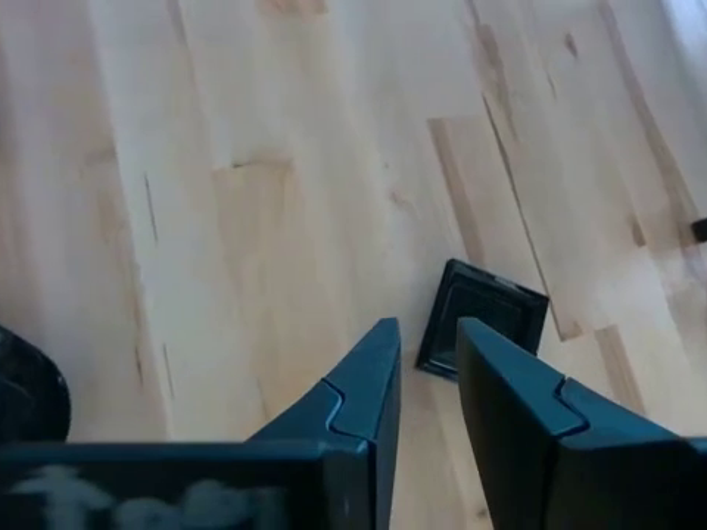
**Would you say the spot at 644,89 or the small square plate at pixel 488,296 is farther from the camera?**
spot at 644,89

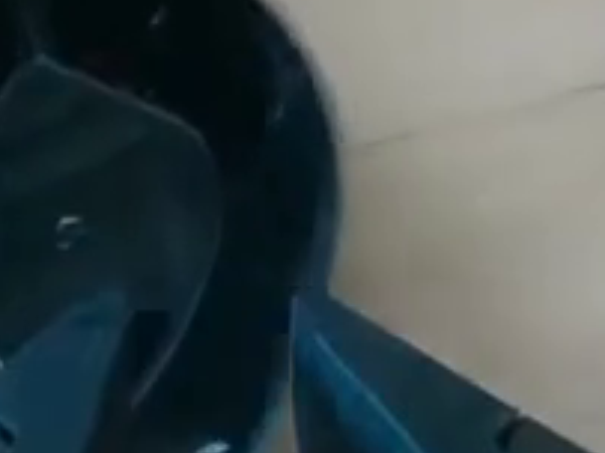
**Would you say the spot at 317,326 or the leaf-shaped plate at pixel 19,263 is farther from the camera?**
leaf-shaped plate at pixel 19,263

